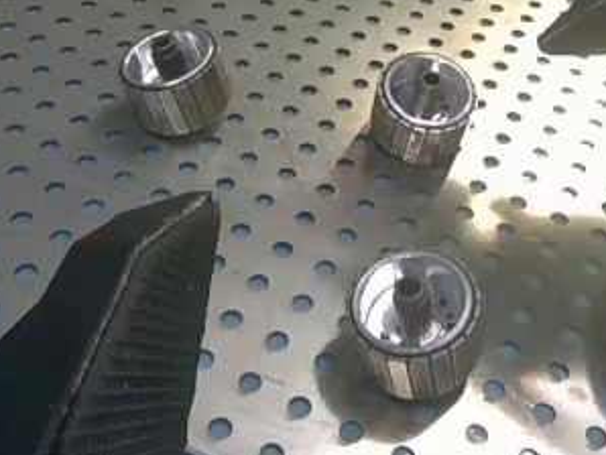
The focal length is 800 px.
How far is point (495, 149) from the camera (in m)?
0.296
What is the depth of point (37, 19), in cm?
31.6
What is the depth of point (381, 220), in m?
0.261
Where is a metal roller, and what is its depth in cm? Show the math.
Pixel: (173, 72)
Endpoints: (159, 31), (192, 131)
Size in the image = sqrt((192 - 159)^2 + (131 - 31)^2) = 105 px
True size ≈ 3.6 cm
Depth = focal length * true size / size in the image = 800 * 3.6 / 105 = 27.4 cm
